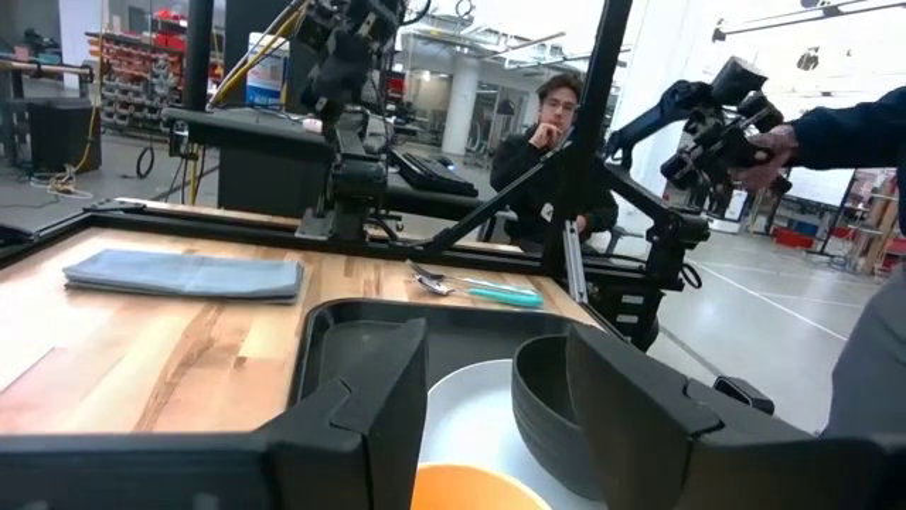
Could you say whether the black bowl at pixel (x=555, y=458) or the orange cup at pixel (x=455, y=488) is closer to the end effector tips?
the orange cup
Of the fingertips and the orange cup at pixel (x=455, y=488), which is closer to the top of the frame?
the fingertips
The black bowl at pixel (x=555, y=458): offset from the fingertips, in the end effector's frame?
right by 5.2 cm, down by 16.2 cm and forward by 13.3 cm
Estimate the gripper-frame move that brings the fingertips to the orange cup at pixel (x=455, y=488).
left by 1.1 cm, down by 12.7 cm and forward by 7.6 cm
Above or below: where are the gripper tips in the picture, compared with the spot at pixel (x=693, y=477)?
above
